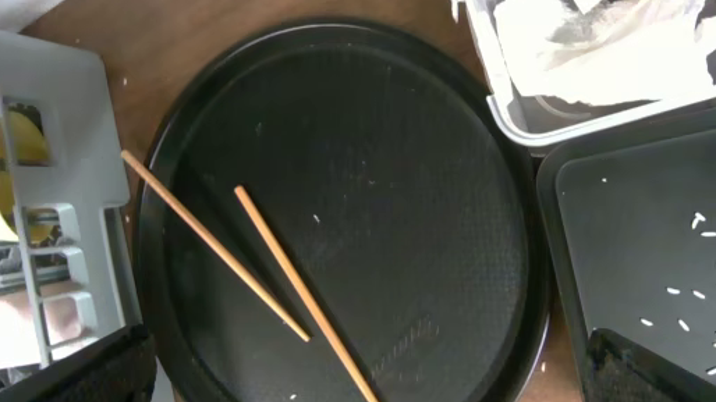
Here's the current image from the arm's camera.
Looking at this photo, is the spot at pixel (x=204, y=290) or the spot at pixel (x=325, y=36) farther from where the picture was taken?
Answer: The spot at pixel (x=204, y=290), I'd say.
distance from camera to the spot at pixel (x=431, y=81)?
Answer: The camera is 32.1 centimetres from the spot at pixel (x=431, y=81).
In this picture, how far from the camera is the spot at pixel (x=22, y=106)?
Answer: Roughly 40.2 centimetres from the viewpoint.
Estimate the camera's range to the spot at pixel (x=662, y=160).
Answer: The depth is 26.4 centimetres.
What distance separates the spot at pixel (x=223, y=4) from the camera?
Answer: Close to 40.3 centimetres.
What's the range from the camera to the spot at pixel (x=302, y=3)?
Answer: Depth: 36.9 centimetres.
